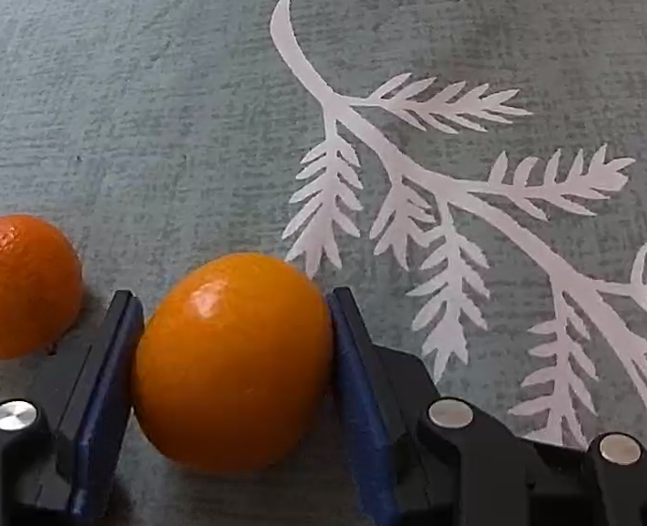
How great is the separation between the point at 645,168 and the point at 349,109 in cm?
8.9

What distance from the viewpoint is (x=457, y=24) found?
0.18 metres

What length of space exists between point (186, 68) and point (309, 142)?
5.9 centimetres

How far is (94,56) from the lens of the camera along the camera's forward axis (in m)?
0.20

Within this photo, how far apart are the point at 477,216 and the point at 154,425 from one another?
92mm

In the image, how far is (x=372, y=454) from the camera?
80mm

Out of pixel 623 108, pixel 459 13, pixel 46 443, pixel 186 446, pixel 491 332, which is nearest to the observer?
pixel 46 443

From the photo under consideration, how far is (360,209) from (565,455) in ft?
0.29

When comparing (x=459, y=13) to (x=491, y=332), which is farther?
(x=459, y=13)

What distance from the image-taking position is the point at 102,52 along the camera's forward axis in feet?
0.66

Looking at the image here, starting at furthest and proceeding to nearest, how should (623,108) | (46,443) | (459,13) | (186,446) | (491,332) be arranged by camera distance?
(459,13)
(623,108)
(491,332)
(186,446)
(46,443)

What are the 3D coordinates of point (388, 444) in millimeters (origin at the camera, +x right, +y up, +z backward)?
(9, -25, -77)

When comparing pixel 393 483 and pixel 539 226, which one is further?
pixel 539 226

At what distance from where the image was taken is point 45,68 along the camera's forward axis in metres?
0.20

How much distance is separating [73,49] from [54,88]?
23mm

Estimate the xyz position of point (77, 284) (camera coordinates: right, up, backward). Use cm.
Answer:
(-6.2, -0.7, -13.8)

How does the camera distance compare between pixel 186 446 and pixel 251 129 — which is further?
pixel 251 129

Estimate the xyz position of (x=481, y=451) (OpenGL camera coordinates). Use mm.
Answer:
(22, -26, -75)

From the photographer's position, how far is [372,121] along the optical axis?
0.533 ft

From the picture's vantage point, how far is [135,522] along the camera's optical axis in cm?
11.8

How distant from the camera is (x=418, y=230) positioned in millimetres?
145

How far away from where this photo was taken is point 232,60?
18.5cm

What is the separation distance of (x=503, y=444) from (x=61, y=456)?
6.0 centimetres
